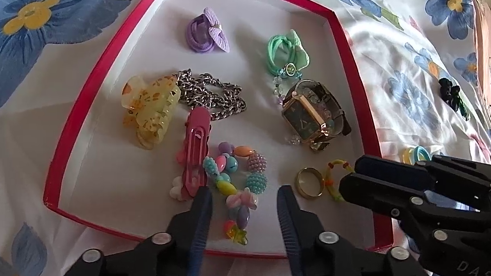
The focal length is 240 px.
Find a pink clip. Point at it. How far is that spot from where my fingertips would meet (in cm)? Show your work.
Where the fingertips would meet: at (244, 194), depth ~ 13.1 cm
Pink clip: at (193, 154), depth ~ 14.2 cm
Ahead = object depth - fingertip depth = 14.2 - 13.1 = 1.1 cm
Right of the fingertips ~ -3.0 cm
Down from the fingertips ~ -2.1 cm
Distance = sqrt(ahead**2 + right**2 + down**2) = sqrt(1.1**2 + (-3.0)**2 + (-2.1)**2) = 3.8 cm
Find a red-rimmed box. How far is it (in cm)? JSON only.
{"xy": [93, 166], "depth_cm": 12.6}
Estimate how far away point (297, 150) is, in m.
0.180
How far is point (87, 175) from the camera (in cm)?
12.2
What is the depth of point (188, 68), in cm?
18.1
